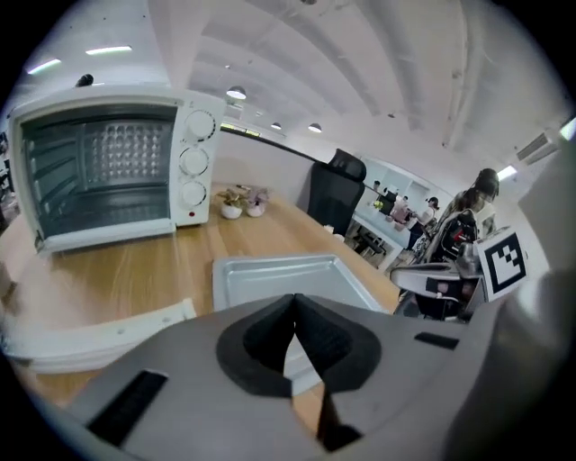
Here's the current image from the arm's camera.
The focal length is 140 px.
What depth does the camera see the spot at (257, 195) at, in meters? Roughly 0.389 m
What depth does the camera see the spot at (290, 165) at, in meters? Roughly 0.777 m
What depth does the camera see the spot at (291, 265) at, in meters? Roughly 0.289 m
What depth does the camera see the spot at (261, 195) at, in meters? Roughly 0.391 m
